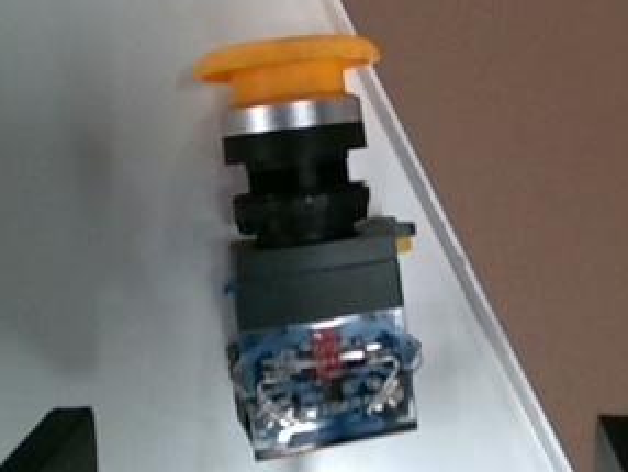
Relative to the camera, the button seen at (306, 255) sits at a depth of 18.4 cm.
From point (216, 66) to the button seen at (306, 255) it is 4.7 cm.
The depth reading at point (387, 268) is 18.6 cm.
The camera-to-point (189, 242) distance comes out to 20.9 cm.
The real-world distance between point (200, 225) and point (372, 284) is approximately 4.7 cm.
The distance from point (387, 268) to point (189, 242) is 5.1 cm.
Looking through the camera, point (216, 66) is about 19.0 cm away.
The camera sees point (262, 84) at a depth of 19.0 cm.
